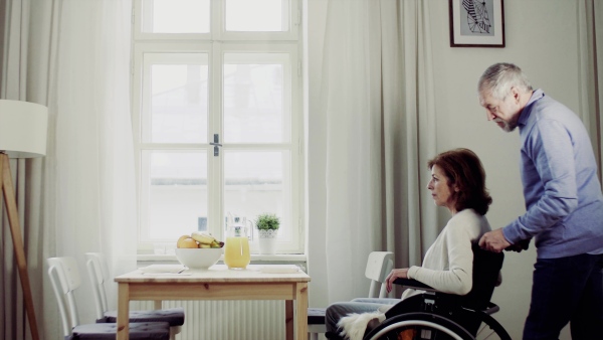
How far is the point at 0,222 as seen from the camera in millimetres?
3004

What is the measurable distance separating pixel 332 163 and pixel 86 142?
129 centimetres

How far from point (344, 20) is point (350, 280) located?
1.38 metres

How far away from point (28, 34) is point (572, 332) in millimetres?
2921

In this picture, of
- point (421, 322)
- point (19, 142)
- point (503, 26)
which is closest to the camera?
point (421, 322)

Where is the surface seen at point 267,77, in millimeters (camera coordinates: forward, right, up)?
(3520, -201, 549)

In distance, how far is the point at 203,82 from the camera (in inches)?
138

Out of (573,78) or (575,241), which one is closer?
(575,241)

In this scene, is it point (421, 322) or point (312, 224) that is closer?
point (421, 322)

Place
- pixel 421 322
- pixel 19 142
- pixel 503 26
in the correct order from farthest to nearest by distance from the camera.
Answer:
pixel 503 26, pixel 19 142, pixel 421 322

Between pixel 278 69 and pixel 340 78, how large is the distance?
0.51 metres

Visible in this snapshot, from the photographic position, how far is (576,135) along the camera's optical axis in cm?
183

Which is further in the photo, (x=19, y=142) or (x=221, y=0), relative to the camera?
(x=221, y=0)

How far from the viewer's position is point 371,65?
3180 millimetres

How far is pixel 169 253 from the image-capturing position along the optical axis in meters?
3.32

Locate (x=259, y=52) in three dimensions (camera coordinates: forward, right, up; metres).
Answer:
(3.51, -0.25, 0.70)

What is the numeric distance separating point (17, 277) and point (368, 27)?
2248 mm

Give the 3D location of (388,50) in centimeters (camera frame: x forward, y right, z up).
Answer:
(318, 47, 64)

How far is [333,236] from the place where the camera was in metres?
3.08

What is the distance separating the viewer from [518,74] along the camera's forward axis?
195cm

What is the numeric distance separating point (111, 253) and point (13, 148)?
2.37 feet

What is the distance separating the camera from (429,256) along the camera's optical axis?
6.82ft

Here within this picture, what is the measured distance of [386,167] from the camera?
3094 mm
